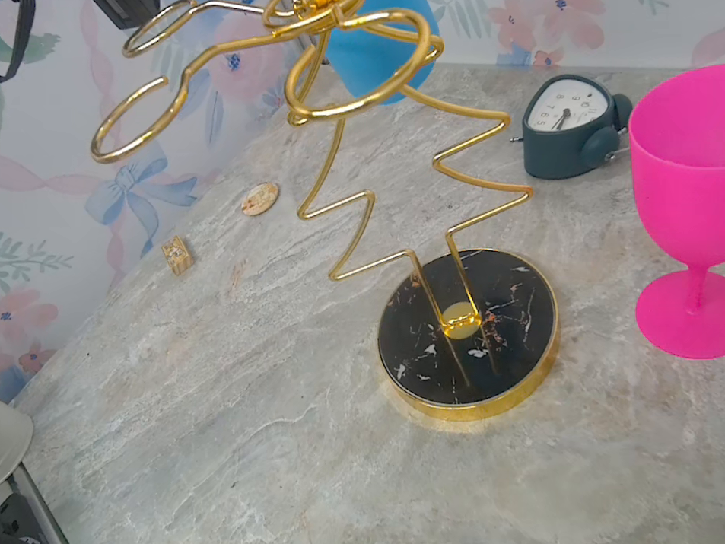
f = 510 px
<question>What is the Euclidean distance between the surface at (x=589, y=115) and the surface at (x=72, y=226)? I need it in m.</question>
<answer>Just about 0.664 metres.</answer>
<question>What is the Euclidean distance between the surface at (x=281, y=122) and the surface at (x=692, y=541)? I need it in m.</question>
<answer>Just about 0.721 metres.</answer>
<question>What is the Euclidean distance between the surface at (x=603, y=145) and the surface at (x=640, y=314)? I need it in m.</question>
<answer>Just about 0.156 metres.</answer>
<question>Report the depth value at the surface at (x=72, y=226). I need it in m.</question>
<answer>About 0.714 metres.</answer>
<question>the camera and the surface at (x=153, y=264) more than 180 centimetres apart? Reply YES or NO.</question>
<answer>NO</answer>
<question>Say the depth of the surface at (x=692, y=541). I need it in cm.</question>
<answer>Its depth is about 30.4 centimetres.</answer>
